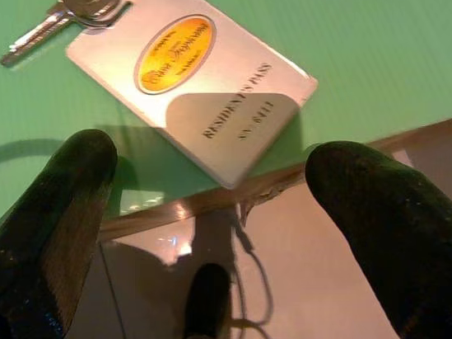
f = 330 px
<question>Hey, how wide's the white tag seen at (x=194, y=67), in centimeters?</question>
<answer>5.4</answer>
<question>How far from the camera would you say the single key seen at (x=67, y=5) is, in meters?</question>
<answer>0.132</answer>
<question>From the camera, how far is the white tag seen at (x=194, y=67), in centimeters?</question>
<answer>12.7</answer>
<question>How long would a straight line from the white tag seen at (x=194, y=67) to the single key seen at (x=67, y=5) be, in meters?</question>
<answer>0.058</answer>
